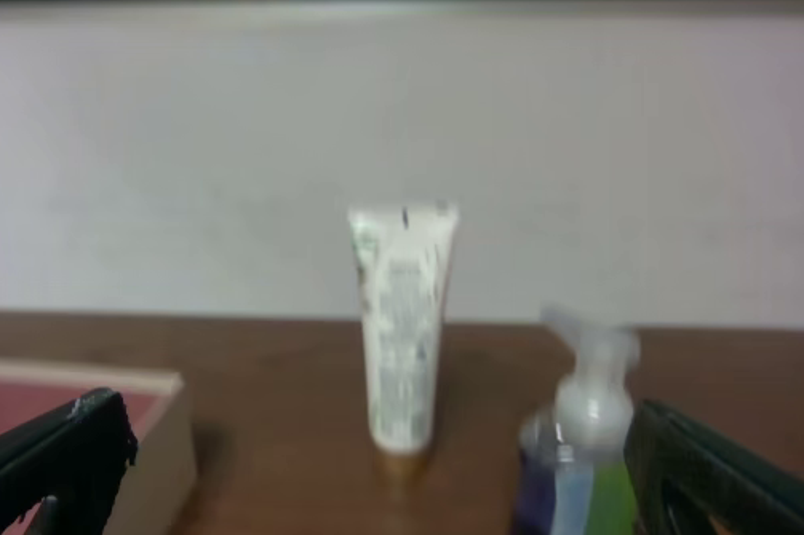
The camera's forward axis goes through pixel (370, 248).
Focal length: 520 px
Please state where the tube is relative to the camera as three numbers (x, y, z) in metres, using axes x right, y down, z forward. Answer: [0.021, -0.009, 0.357]
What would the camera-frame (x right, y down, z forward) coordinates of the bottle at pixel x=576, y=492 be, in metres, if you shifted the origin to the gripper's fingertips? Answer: [0.116, 0.103, 0.194]
